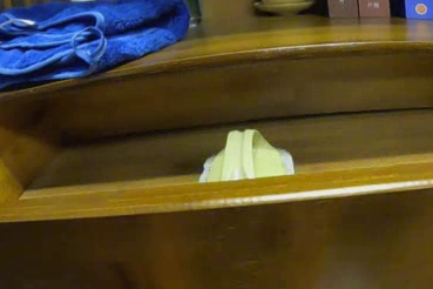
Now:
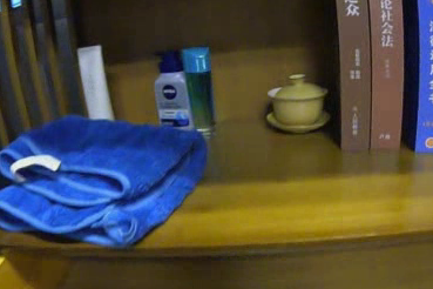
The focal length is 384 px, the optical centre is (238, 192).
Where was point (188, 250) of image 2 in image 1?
[164, 66]
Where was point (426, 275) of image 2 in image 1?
out of view
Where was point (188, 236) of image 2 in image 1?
[166, 58]
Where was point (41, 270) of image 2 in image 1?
[17, 149]
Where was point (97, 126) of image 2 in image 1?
[79, 3]
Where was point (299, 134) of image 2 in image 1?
[287, 14]
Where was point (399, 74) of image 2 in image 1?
out of view
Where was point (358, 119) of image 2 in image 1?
out of view
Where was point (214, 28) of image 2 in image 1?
out of view
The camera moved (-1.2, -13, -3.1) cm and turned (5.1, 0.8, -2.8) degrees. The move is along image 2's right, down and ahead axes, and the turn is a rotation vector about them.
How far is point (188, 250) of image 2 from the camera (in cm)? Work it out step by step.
In image 1: (164, 66)
Lens distortion: too large to triangulate
Estimated depth ≈ 29.5 cm
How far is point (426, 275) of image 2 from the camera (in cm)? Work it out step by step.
In image 1: out of view, so can't triangulate
Estimated depth ≈ 38.3 cm
